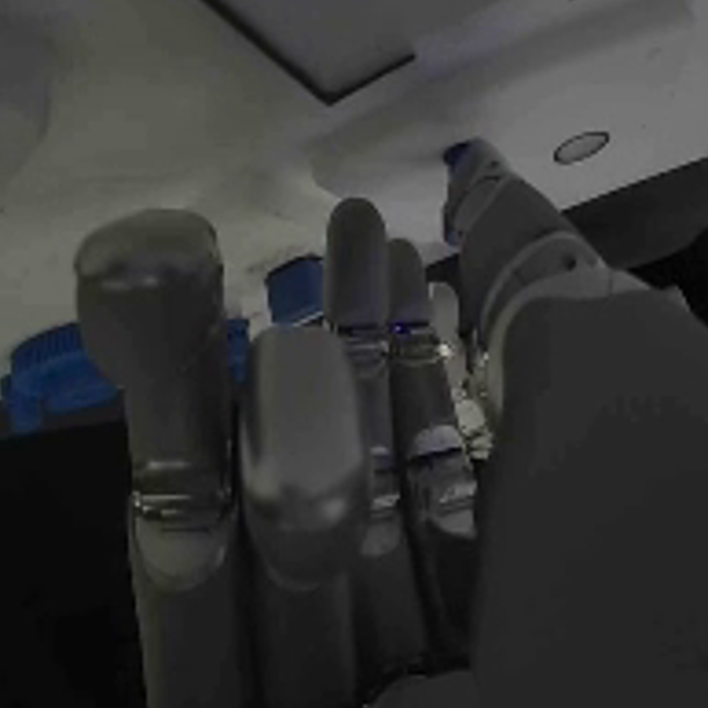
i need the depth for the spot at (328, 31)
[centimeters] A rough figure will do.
7 centimeters
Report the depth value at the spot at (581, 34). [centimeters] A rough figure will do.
10 centimeters
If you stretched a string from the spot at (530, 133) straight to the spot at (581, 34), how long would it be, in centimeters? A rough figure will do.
4 centimeters
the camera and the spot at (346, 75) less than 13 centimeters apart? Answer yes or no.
Yes
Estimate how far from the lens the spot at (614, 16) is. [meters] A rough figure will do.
0.10 meters
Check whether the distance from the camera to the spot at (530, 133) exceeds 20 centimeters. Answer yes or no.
No
